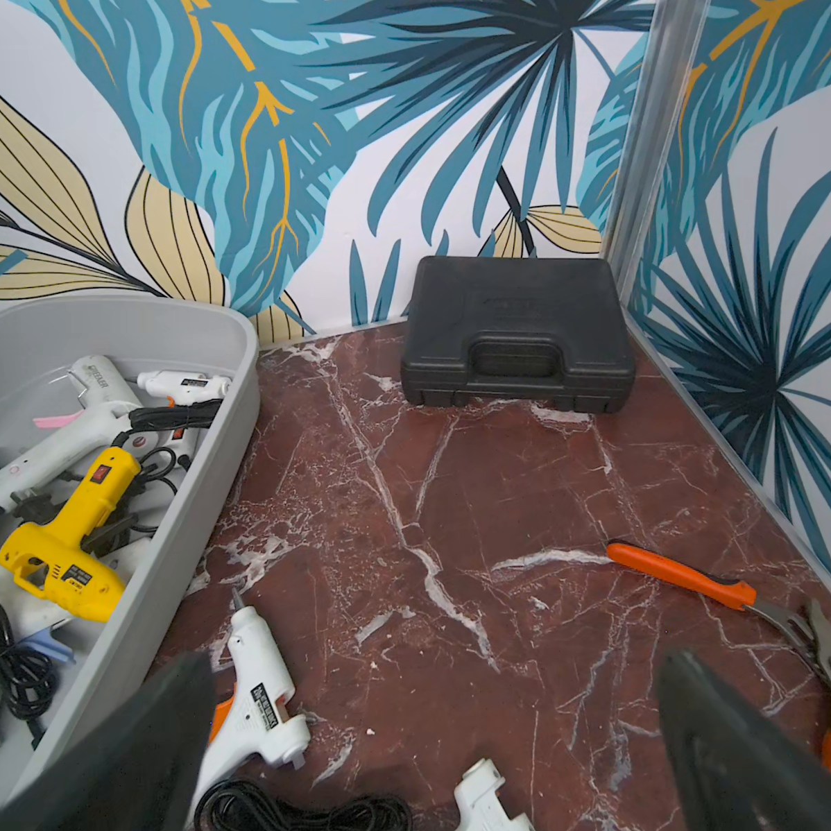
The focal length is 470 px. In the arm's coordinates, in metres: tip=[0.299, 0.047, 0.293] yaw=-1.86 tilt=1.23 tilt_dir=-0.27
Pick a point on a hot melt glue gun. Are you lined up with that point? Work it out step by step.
Hot melt glue gun: pixel (47, 562)
Going straight down, the gripper lands at: (458, 822)
Error right in the picture ≈ -0.305 m
Error up in the picture ≈ 0.137 m
Picture right, in the arm's axes = (cos(yaw), sin(yaw)) = (cos(-1.86), sin(-1.86)) = (-0.285, -0.958)
Picture up, in the arm's axes = (-sin(yaw), cos(yaw)) = (0.958, -0.285)
Move = error right × picture right + error up × picture up = -0.305 × (-0.285, -0.958) + 0.137 × (0.958, -0.285) = (0.218, 0.253) m
Goal = tip + move = (0.299, 0.047) + (0.218, 0.253) = (0.517, 0.300) m
Length of the move = √(0.218² + 0.253²) = 0.334 m
Lined up (within 0.02 m)? 0.334 ≥ 0.02, so no
